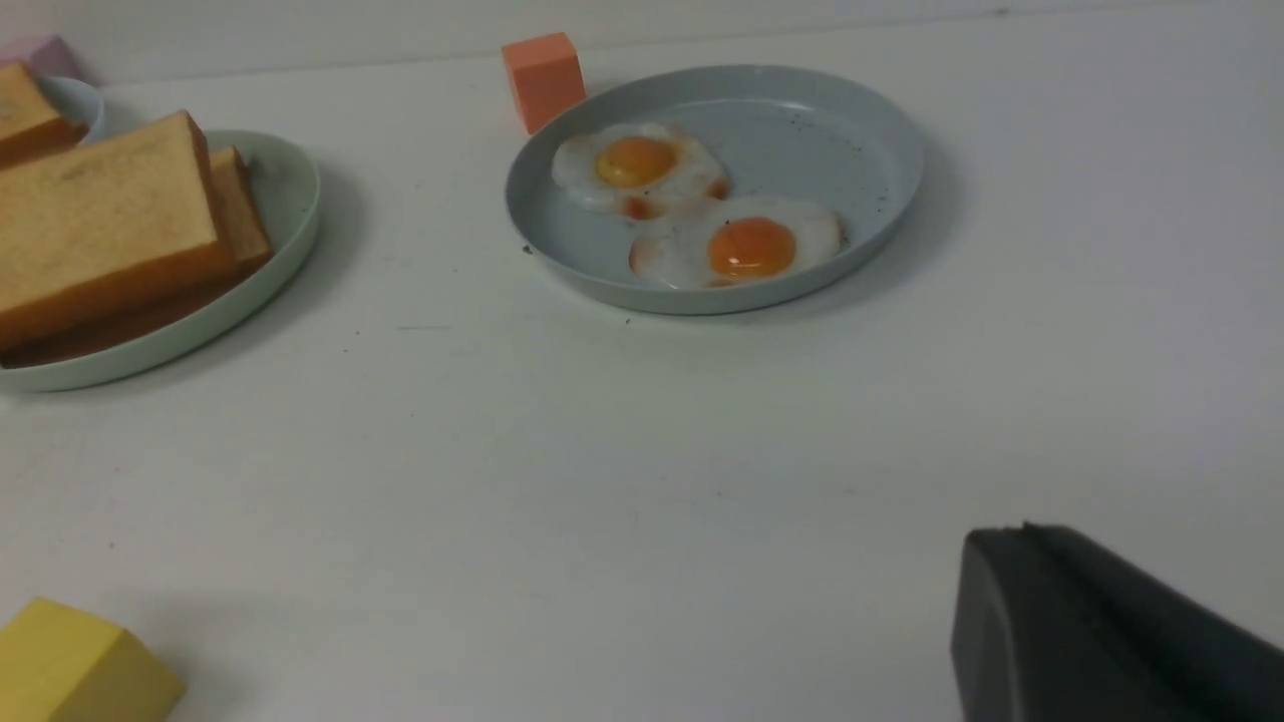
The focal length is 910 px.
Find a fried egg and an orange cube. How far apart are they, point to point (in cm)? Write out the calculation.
Fried egg: pixel (635, 168), depth ≈ 43.1 cm
Orange cube: pixel (542, 61), depth ≈ 46.7 cm
Difference in the image plane ≈ 8.0 cm
Depth difference = 46.7 - 43.1 = 3.6 cm
Straight-line distance = √(difference in the image plane² + depth difference²) = √(8.0² + 3.6²) = 8.8 cm
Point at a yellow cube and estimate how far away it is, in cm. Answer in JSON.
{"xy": [82, 675], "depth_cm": 23.8}
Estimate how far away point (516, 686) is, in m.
0.261
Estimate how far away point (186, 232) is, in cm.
37.3
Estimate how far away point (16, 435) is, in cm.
36.2
